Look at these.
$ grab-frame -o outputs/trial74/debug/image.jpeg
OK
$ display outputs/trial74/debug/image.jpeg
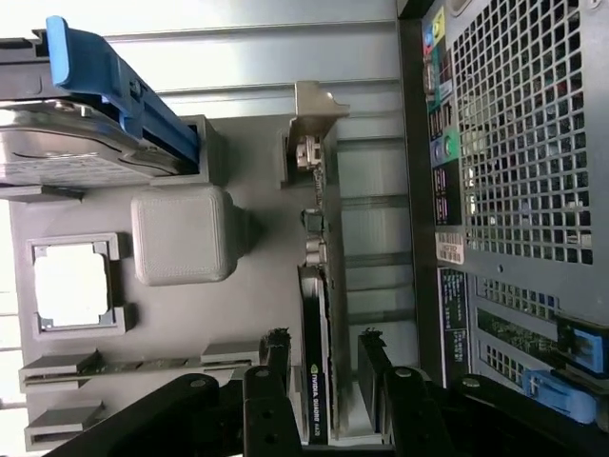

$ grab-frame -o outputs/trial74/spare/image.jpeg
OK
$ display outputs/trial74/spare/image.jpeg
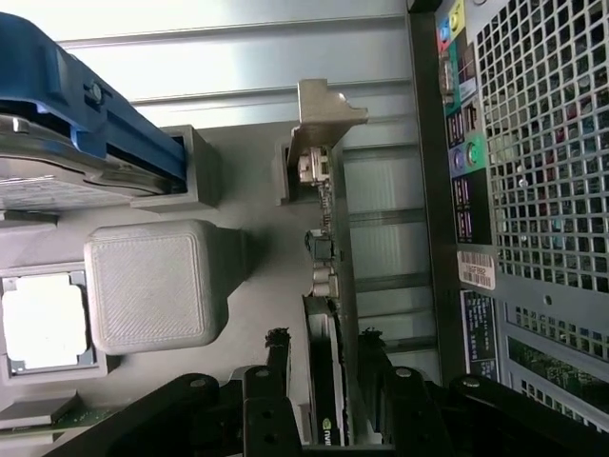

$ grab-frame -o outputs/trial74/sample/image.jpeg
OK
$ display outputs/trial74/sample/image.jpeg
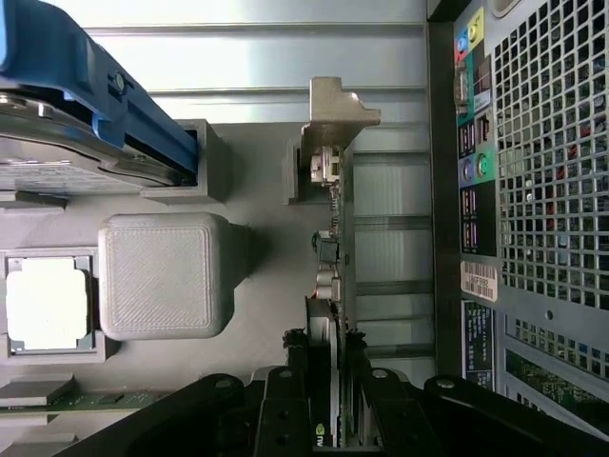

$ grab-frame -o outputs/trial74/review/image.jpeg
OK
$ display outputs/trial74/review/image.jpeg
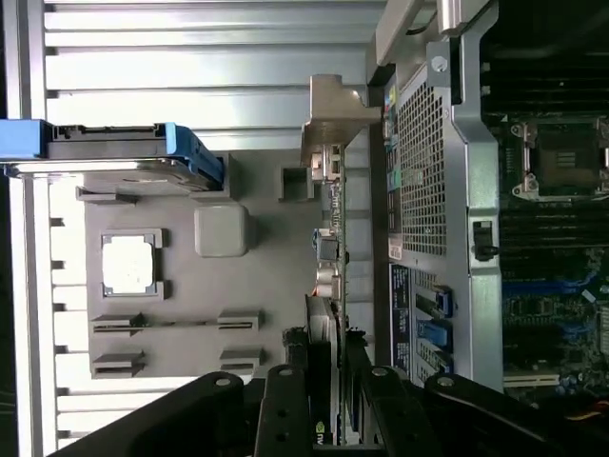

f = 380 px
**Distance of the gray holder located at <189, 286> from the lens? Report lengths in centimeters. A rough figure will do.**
35 cm

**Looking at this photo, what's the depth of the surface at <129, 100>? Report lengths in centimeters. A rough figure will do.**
35 cm

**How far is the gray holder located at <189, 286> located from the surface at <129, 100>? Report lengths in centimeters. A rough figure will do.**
18 cm

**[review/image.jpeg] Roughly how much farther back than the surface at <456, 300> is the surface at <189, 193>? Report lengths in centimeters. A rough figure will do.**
11 cm

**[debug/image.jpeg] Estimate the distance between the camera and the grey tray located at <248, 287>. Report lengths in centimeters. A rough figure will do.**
25 cm

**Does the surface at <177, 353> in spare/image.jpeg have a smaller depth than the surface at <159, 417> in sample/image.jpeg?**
Nope

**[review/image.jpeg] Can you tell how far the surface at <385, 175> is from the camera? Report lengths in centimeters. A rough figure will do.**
34 cm

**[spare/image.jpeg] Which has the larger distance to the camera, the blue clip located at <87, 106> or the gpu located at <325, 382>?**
The gpu

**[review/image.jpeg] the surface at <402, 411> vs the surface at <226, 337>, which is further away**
The surface at <226, 337>

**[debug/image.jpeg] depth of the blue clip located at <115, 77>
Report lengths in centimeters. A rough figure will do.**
11 cm

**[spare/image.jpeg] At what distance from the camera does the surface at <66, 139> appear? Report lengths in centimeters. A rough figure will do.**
9 cm

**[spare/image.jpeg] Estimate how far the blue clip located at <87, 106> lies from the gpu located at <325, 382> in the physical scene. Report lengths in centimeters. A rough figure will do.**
12 cm

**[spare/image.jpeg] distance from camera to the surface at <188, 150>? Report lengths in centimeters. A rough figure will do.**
18 cm

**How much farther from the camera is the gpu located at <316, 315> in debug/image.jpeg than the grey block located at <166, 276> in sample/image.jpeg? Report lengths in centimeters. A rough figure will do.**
10 cm

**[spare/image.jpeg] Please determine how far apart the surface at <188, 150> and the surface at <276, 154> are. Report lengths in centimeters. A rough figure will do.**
4 cm

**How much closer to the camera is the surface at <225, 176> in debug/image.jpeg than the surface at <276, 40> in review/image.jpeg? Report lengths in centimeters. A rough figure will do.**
11 cm

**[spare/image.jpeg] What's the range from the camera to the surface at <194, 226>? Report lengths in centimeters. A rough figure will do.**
8 cm

